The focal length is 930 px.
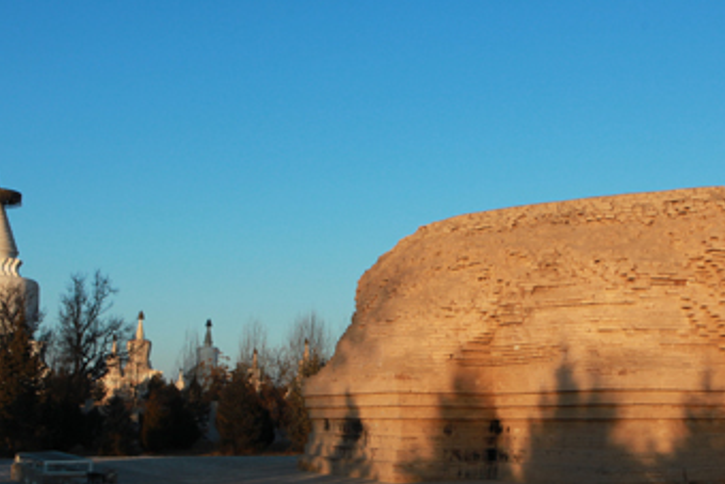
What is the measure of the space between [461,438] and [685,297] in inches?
180

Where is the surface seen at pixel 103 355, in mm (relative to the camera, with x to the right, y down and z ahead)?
(-10190, 4530, 37941)

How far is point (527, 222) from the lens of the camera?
55.5 ft

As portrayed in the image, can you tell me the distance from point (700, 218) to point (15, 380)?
21.7 m

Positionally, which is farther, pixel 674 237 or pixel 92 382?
pixel 92 382

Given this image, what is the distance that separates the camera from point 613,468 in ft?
45.8

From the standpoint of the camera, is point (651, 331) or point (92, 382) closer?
point (651, 331)

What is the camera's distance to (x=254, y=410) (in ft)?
100

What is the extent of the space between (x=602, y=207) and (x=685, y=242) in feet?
5.35

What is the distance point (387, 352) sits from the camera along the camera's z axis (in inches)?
658

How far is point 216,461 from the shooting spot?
914 inches

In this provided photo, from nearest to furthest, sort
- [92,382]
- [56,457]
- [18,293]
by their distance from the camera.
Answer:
[56,457], [92,382], [18,293]

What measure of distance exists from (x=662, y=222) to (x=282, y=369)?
34.0 metres

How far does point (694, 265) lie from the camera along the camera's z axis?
1504cm

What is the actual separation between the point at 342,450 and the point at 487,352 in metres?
3.52

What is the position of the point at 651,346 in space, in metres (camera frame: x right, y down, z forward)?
(4.66, 1.68, 14.52)

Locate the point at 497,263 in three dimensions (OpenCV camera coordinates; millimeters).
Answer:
(2458, 385, 16705)

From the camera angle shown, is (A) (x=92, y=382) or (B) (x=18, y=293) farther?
(B) (x=18, y=293)

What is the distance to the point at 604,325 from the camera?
14.9 m

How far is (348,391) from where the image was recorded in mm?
17139

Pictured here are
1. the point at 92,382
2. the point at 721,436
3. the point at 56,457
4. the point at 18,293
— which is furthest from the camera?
the point at 18,293

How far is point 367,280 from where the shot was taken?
20.5m

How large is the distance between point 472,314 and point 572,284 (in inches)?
76.5
